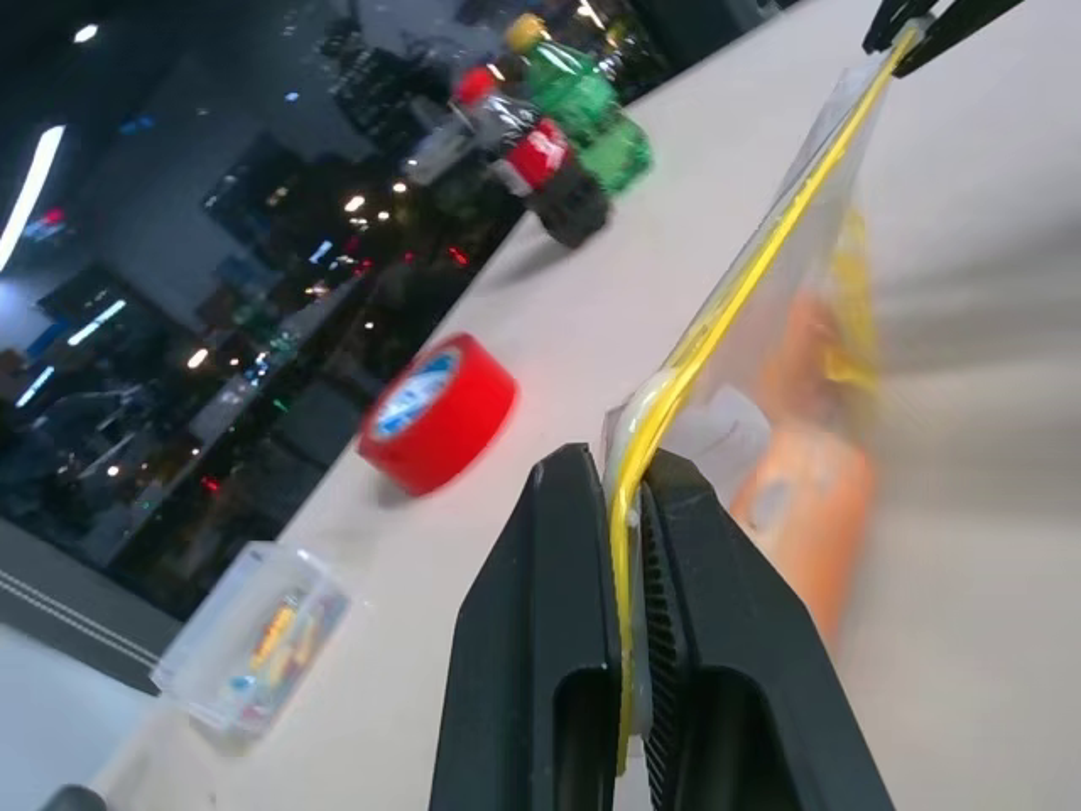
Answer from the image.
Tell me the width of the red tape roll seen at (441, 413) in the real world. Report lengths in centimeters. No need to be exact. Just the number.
10
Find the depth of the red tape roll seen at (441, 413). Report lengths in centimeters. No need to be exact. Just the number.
40
